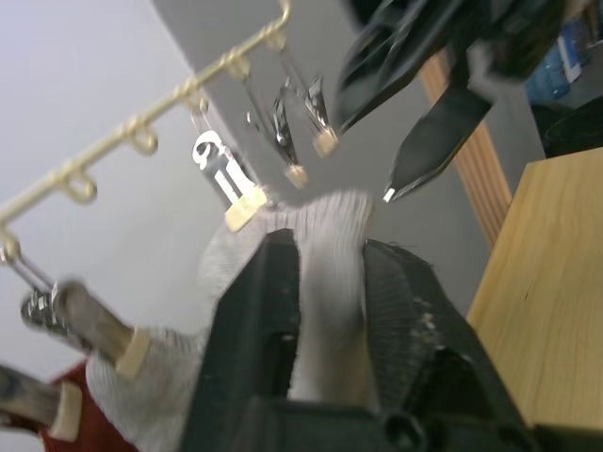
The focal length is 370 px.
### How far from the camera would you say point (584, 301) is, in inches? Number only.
11.6

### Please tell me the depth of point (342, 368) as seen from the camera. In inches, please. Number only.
3.7

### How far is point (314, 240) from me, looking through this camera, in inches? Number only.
4.2

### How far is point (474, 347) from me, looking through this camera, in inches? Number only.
2.6

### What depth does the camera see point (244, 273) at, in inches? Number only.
3.1

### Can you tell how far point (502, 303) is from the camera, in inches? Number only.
13.4

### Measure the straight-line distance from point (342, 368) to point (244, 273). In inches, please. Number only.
1.5

